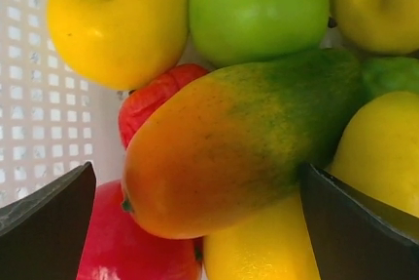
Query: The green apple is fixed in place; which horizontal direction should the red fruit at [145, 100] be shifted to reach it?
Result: Right
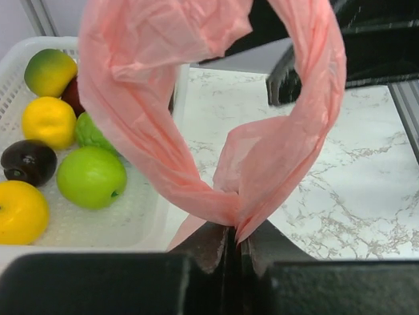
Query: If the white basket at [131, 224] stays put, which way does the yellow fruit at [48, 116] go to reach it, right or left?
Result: Right
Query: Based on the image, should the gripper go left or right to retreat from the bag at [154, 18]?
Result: Right
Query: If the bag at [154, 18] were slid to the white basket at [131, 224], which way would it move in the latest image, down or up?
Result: Down
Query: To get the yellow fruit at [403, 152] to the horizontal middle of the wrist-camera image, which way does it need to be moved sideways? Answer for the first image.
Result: Left
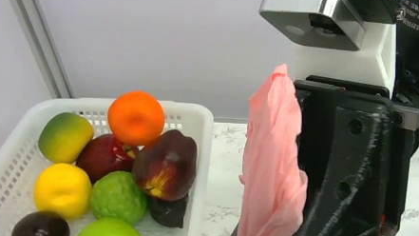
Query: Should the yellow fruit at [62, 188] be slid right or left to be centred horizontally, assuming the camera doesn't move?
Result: Right
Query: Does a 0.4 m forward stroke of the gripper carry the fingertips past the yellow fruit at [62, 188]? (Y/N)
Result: Y
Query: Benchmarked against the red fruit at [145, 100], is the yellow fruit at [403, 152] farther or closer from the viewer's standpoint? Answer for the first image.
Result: Closer
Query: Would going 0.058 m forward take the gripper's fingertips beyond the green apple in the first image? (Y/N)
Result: N
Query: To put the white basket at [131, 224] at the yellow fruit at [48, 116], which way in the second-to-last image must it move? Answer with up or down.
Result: Up
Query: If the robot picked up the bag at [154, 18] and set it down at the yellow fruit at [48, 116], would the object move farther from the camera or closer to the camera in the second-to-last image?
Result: Farther
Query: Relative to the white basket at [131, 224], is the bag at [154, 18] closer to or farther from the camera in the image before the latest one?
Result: Closer
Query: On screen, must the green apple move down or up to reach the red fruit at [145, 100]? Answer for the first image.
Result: Down
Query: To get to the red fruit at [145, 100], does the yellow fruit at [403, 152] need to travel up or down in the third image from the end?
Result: Up
